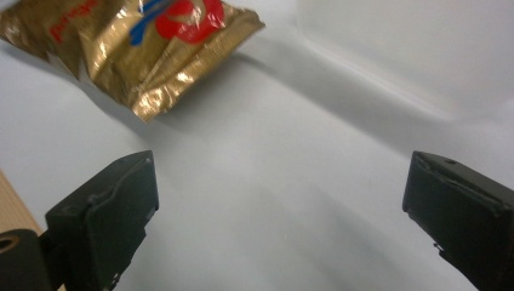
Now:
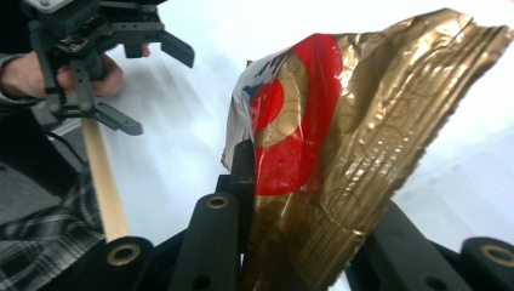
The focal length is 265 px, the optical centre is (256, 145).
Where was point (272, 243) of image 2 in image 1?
moved
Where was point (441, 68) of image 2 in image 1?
moved
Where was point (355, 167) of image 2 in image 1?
moved
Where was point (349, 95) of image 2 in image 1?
moved
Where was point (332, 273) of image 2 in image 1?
moved
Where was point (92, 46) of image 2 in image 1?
out of view
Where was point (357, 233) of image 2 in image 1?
moved
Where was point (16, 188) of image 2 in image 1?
out of view
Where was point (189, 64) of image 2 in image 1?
out of view
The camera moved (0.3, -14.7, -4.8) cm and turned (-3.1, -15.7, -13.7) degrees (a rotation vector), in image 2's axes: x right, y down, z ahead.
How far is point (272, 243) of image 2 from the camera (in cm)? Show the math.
Match in image 1: it moved, so can't triangulate
Depth by eye ≈ 7.2 cm
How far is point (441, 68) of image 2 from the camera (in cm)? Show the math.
Match in image 1: it moved, so can't triangulate
Depth by eye ≈ 5.0 cm
